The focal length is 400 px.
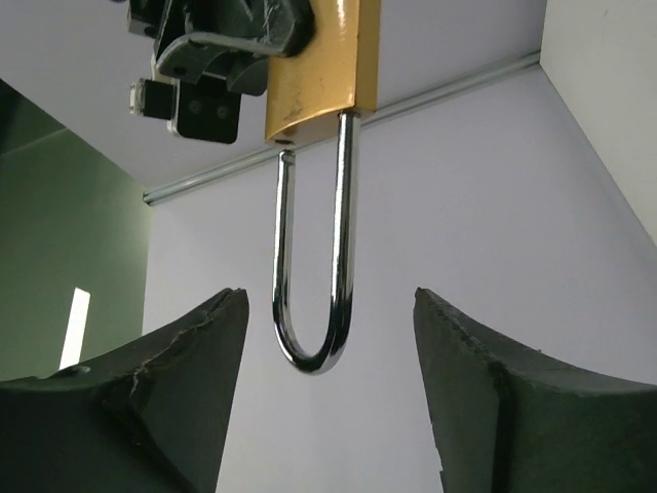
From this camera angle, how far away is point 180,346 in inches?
3.52

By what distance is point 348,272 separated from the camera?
12.0 centimetres

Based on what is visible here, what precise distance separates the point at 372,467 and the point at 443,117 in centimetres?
66.7

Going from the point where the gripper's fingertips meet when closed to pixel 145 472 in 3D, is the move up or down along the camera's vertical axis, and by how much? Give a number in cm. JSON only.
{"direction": "down", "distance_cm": 2.3}

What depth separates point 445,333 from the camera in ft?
0.349

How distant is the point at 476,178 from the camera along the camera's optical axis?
746 mm

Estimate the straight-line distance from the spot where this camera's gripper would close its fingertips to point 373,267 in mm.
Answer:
595

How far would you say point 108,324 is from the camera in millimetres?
972

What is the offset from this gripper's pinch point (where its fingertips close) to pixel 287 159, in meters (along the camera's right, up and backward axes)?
(-0.016, 0.053, -0.004)

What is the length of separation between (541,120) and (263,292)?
2.047 ft

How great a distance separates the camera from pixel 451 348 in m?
0.100

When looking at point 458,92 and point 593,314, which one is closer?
point 593,314

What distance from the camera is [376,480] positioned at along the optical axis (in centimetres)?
58.8

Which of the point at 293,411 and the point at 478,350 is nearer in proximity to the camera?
the point at 478,350

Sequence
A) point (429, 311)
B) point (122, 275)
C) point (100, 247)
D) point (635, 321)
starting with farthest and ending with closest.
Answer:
point (100, 247)
point (122, 275)
point (635, 321)
point (429, 311)

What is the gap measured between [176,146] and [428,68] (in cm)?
55.6

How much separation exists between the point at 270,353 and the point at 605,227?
1.958ft

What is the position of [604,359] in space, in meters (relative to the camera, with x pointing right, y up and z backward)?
(0.381, -0.152, -0.552)

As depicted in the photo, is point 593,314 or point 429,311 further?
point 593,314

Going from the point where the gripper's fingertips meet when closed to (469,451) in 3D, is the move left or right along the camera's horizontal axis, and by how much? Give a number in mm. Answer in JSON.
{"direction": "right", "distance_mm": 31}

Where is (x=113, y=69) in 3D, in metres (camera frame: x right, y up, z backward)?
(-0.379, 0.318, -0.700)

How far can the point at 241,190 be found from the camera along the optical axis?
93.9 cm

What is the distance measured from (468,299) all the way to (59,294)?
1.059 m

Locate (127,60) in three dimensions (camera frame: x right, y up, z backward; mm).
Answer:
(-347, 329, -688)

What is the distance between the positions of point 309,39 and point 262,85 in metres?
0.108

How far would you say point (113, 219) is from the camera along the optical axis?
3.725 ft

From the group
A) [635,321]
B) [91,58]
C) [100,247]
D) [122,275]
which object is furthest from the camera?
[100,247]
